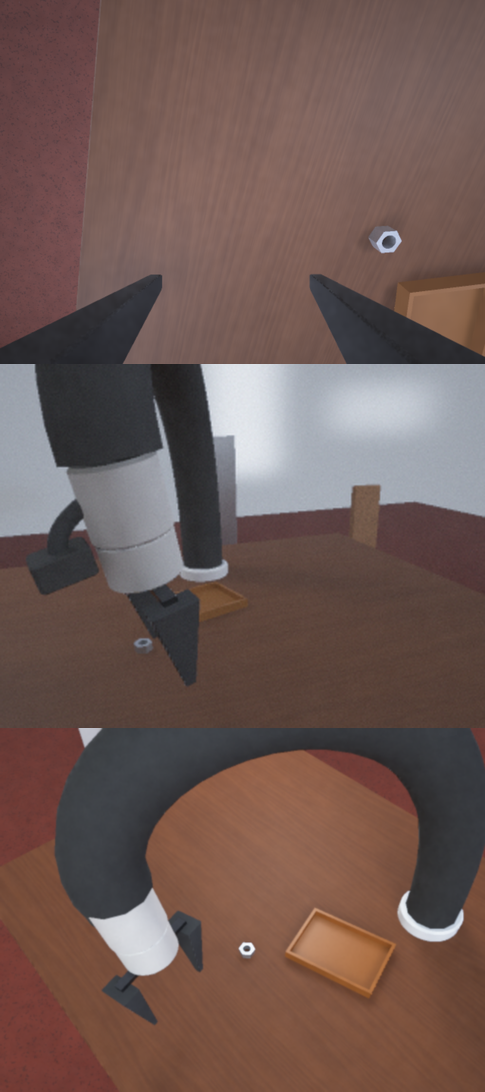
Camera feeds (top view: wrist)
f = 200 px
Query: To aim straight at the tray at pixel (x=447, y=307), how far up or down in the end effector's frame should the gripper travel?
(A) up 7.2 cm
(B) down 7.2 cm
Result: (B)
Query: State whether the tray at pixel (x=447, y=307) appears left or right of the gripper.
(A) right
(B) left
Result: (A)
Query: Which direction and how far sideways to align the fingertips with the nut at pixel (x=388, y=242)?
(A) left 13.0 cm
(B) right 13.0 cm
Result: (B)
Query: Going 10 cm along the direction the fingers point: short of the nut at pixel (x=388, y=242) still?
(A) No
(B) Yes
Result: (A)
